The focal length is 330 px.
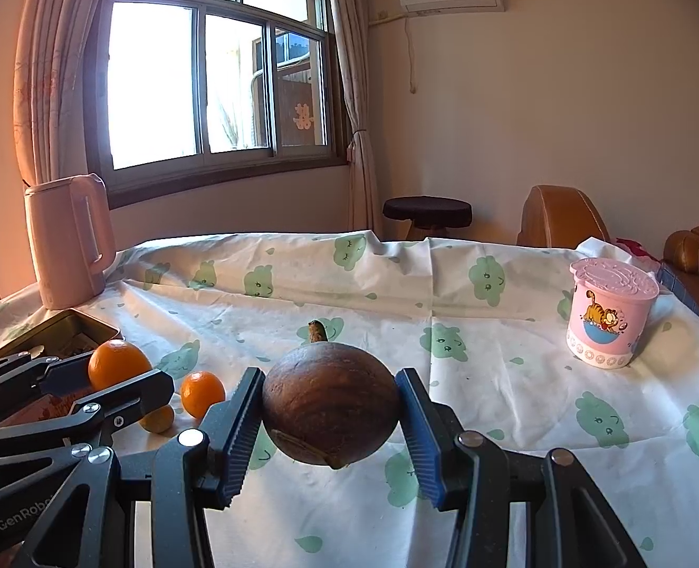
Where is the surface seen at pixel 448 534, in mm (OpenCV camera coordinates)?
(55, 130, 127)

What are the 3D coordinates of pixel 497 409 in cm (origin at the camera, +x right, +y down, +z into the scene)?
(11.3, 9.3, 21.2)

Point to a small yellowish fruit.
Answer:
(160, 418)

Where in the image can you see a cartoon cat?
[610, 318]

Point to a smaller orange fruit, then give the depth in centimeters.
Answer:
[202, 393], 20.4 centimeters

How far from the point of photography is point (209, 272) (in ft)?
1.421

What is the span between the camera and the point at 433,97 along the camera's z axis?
2.110 meters

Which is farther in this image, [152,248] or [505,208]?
[505,208]

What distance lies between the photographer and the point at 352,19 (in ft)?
5.892

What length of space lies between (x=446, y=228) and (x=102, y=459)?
90.02 inches

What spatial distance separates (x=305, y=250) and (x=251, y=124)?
1.616m

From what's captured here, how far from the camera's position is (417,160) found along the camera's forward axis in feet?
7.796

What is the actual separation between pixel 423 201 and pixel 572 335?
6.566 feet

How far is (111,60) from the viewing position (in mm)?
842

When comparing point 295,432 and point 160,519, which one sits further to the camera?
point 295,432

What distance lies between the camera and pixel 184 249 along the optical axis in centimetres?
46.1

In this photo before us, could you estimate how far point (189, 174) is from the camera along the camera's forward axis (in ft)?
4.255

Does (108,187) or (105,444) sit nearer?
(105,444)

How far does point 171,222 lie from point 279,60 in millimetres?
1308

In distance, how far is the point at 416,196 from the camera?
8.168 feet
